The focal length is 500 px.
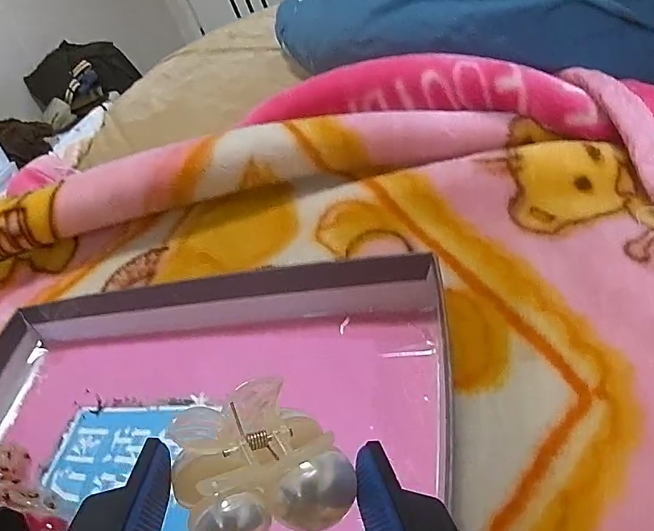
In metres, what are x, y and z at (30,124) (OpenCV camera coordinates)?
(-1.054, -0.554, 1.515)

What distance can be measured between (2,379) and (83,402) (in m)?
0.081

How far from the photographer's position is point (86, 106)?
1704 mm

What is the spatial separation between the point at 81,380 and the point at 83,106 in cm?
176.3

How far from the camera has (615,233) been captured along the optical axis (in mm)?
263

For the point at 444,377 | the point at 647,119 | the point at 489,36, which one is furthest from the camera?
the point at 489,36

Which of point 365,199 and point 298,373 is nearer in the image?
point 298,373

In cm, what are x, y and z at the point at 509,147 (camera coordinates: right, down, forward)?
(14.1, -9.3, 35.5)

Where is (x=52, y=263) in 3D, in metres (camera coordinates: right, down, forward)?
(-0.272, -0.009, 0.438)

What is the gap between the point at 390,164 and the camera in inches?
14.54

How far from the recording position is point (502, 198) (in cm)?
31.6

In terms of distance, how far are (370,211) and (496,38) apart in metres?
0.195

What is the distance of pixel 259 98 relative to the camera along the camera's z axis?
68.8 cm

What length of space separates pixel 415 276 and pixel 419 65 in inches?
8.40

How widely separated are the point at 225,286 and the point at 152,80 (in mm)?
940

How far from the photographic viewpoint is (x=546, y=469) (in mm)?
180

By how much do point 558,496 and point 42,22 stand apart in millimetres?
2604

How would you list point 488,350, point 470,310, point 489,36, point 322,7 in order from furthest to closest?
point 322,7 > point 489,36 > point 470,310 > point 488,350

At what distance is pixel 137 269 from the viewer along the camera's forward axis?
0.384 meters

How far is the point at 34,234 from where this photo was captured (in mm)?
404

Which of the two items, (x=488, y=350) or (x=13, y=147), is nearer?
(x=488, y=350)

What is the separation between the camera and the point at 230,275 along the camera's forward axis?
11.03 inches

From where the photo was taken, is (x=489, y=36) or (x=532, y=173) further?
(x=489, y=36)
